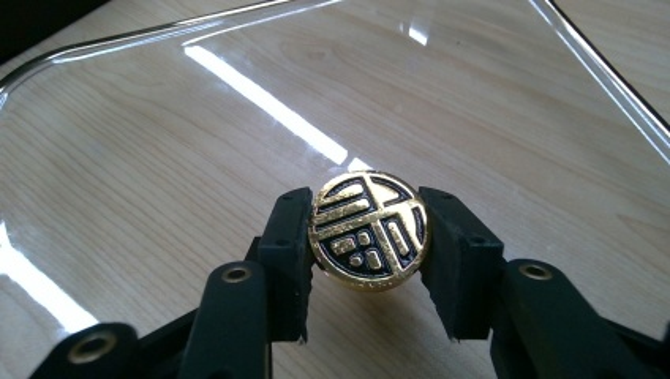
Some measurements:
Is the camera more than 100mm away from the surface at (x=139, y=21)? Yep.
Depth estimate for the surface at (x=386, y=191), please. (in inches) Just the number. 3.3
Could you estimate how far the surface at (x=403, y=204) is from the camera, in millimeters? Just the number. 83
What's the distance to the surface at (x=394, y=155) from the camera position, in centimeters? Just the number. 15.4
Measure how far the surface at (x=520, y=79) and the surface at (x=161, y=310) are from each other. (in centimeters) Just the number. 19.3
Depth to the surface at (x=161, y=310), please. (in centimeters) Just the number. 12.6
